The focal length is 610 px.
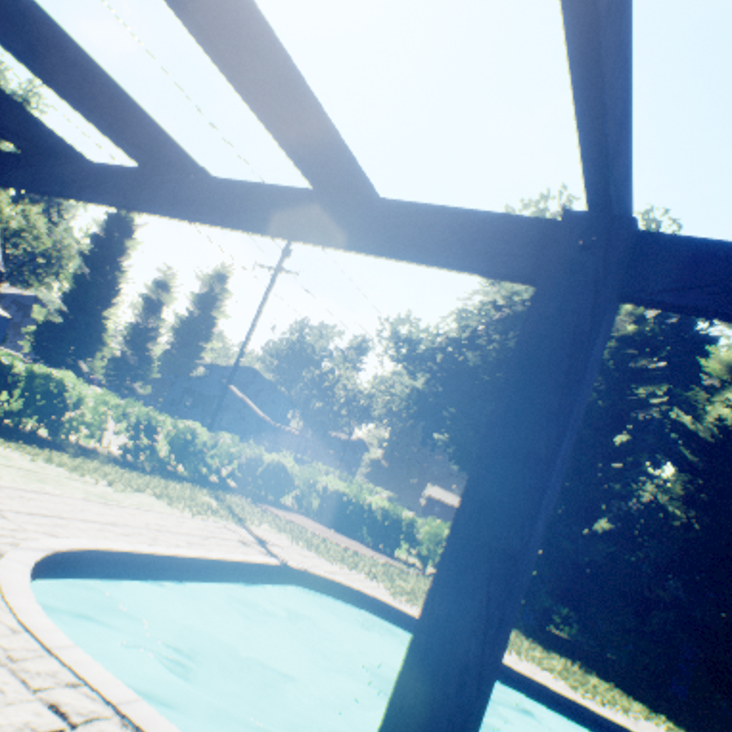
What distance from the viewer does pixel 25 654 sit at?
4653mm

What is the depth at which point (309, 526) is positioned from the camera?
2278 cm

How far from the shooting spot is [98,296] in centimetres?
4541

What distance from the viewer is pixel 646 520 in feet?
65.3

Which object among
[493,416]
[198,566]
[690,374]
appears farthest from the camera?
[690,374]

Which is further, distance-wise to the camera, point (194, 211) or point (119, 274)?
point (119, 274)

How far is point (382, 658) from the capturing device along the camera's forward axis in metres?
13.7

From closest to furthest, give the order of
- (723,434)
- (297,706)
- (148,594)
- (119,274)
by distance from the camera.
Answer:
(148,594) < (297,706) < (723,434) < (119,274)

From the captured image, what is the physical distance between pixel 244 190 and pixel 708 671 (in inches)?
836

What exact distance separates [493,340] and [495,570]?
3643 centimetres

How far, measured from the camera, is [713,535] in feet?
59.1

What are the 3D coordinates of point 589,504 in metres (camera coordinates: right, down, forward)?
(6.78, 4.29, 20.14)

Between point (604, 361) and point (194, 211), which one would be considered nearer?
point (194, 211)

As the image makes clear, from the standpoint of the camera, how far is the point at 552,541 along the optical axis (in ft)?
67.9

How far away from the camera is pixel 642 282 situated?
56.5 inches

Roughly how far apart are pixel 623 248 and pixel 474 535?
709 millimetres

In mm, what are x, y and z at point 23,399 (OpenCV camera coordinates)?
(-9321, 910, 15705)

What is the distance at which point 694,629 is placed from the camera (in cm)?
1822

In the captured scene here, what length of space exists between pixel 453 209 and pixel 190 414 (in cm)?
6689

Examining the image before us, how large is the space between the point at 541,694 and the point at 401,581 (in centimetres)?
645

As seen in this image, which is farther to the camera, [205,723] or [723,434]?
[723,434]

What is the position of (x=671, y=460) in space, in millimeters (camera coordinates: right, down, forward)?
(9264, 2894, 20255)

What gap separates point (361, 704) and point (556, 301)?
14.2 metres
